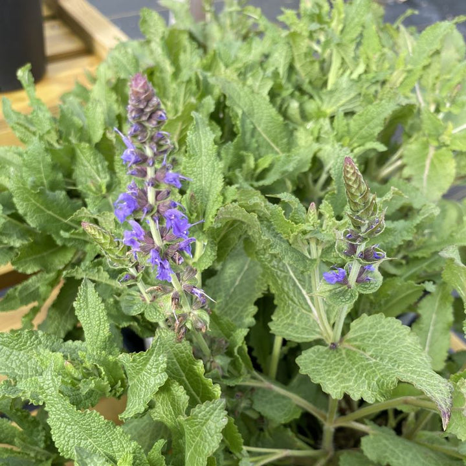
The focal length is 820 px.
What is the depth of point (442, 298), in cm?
43.4
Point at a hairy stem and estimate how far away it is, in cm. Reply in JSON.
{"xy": [384, 406], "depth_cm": 39.5}
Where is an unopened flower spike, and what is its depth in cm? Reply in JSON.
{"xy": [358, 232], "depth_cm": 31.5}
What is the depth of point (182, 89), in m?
0.484
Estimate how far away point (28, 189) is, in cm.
41.2
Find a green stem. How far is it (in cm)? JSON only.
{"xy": [314, 290], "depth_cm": 37.9}
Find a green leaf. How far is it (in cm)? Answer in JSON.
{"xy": [375, 364], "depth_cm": 35.8}
